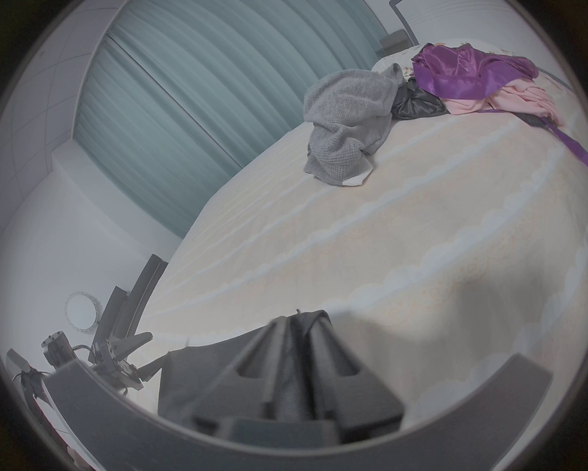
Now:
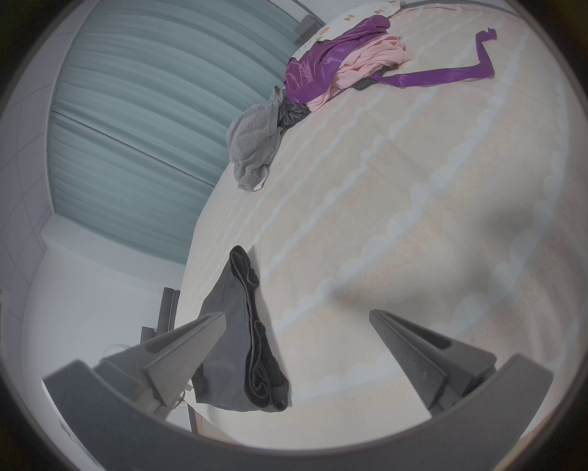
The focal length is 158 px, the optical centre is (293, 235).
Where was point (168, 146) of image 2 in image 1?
[209, 109]
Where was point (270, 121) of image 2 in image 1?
[385, 98]
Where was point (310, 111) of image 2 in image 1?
[447, 112]
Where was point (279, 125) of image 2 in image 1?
[392, 110]
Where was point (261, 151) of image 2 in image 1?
[365, 129]
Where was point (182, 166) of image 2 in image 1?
[215, 136]
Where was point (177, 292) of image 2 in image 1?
[164, 263]
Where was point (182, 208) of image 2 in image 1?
[200, 180]
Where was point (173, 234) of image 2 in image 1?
[181, 204]
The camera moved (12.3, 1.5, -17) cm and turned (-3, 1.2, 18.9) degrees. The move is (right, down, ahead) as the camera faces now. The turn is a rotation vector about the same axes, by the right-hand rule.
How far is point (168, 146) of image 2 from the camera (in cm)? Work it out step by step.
In image 1: (209, 109)
Lens distortion: too large to triangulate
Depth by eye ≈ 110.1 cm
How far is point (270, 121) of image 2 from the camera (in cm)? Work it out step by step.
In image 1: (385, 98)
Lens distortion: too large to triangulate
Depth by eye ≈ 34.6 cm
